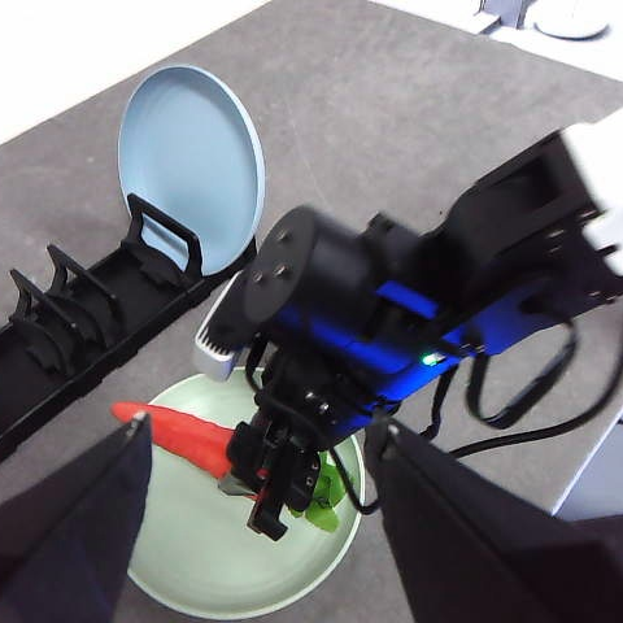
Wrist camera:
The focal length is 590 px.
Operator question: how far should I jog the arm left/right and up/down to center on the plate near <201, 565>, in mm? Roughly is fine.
left 43 millimeters; down 250 millimeters
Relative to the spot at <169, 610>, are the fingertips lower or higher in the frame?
higher
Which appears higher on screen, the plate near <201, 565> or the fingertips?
the fingertips
